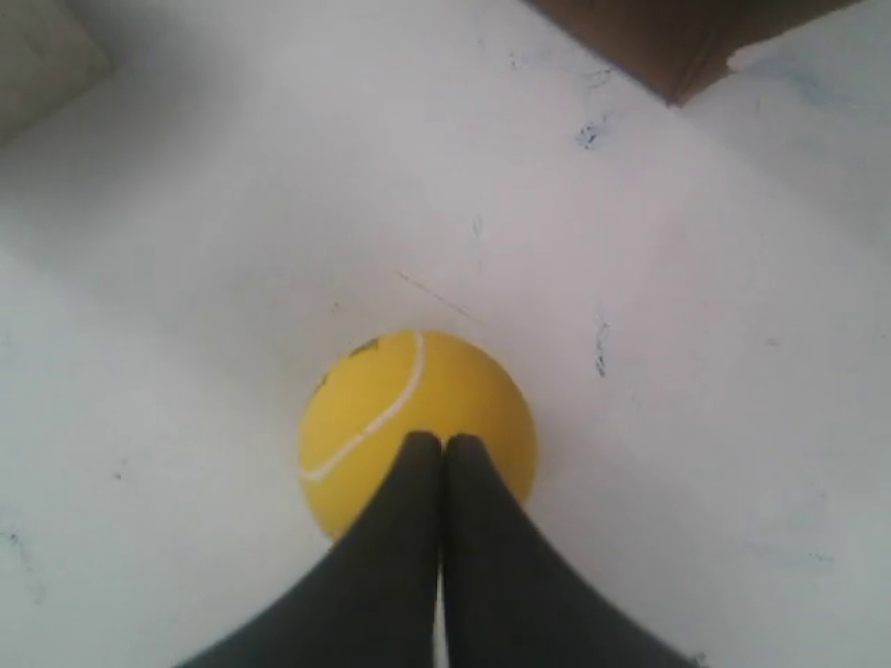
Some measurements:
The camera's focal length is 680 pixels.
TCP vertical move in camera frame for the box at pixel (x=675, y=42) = up
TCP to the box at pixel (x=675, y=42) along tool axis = 5in
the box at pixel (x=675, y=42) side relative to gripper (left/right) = right
